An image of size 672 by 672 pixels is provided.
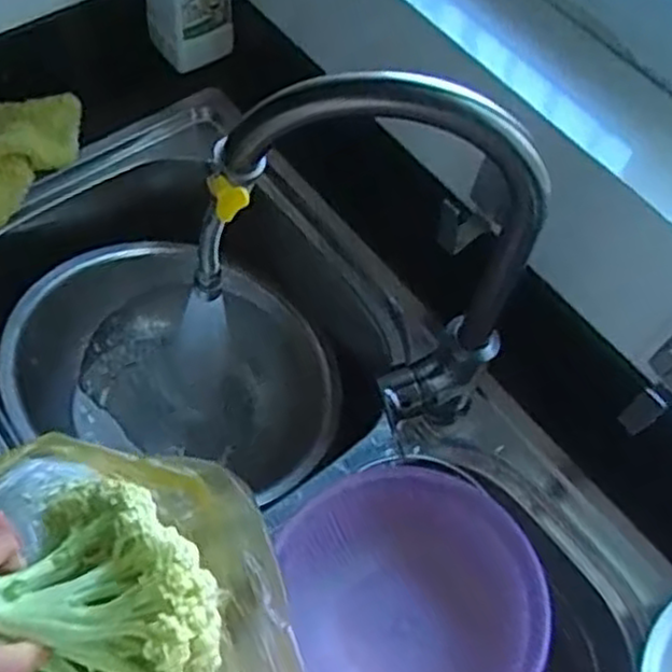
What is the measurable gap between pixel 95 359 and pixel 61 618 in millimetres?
464

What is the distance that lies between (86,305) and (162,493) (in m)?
0.344

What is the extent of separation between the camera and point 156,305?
891 mm

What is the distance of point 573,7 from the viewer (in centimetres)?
63.3

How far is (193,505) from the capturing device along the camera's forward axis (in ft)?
1.995

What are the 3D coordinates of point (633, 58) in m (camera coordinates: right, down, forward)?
(0.234, -0.219, 0.618)

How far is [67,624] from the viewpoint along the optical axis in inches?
16.40

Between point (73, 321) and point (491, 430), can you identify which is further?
point (73, 321)

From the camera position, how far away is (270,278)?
2.714 feet

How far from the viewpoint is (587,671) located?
28.93 inches

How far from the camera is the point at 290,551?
0.684 meters

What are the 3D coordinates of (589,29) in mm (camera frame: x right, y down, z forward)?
(205, -248, 632)

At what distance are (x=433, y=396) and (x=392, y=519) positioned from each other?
12.6 centimetres

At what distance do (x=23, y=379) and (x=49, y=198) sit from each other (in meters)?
0.197

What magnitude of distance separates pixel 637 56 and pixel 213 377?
521 mm

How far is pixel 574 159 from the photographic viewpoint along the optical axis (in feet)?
1.893

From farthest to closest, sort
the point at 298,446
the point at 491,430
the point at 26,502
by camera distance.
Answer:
the point at 298,446, the point at 491,430, the point at 26,502

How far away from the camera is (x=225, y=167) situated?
1.453ft

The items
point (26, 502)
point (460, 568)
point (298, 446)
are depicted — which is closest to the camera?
point (26, 502)

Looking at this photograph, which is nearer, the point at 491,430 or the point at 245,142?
the point at 245,142

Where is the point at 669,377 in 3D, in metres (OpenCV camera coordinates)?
(0.252, 0.031, 0.609)

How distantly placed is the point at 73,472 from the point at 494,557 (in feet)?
1.114

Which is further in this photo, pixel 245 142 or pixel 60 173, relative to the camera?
pixel 60 173
